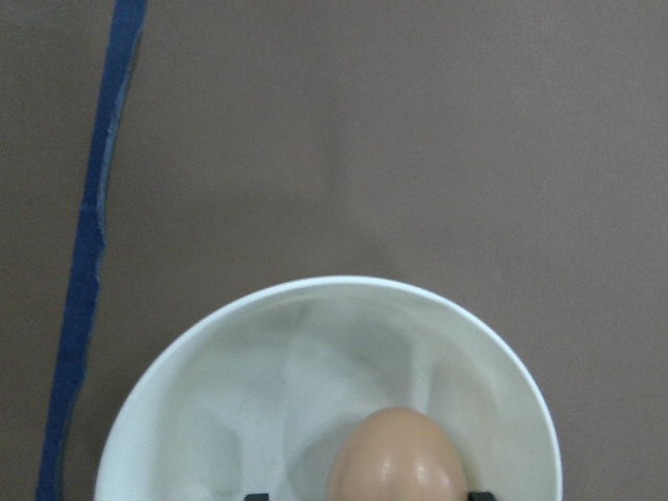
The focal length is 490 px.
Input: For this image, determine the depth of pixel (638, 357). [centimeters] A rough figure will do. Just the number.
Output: 18
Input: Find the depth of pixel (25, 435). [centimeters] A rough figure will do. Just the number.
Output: 16
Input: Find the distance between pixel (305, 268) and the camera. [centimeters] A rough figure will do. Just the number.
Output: 17
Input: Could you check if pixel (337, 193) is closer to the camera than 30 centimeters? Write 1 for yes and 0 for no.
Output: 1
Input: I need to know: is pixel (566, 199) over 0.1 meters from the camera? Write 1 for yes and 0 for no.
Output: 1
